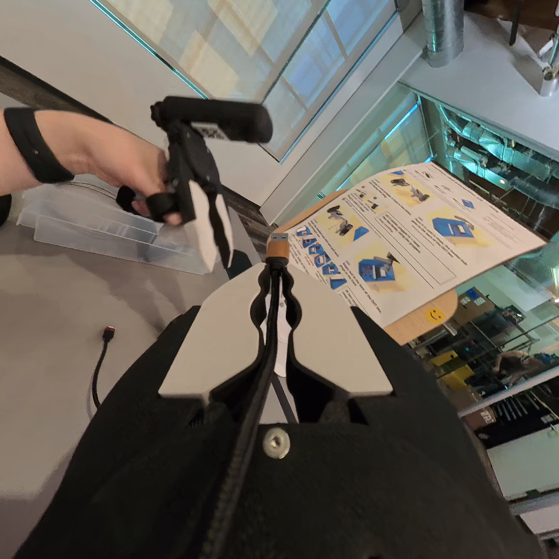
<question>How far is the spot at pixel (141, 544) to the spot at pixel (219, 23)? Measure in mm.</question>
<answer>3174 mm</answer>
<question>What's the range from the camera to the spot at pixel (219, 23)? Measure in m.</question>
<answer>2.111 m</answer>
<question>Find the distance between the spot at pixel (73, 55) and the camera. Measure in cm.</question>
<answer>184.4 cm</answer>
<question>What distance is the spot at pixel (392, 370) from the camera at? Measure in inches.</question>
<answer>2.7 in</answer>
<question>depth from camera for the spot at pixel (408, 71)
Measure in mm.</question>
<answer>2792 mm</answer>
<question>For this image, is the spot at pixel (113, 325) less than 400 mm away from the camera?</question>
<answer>yes</answer>
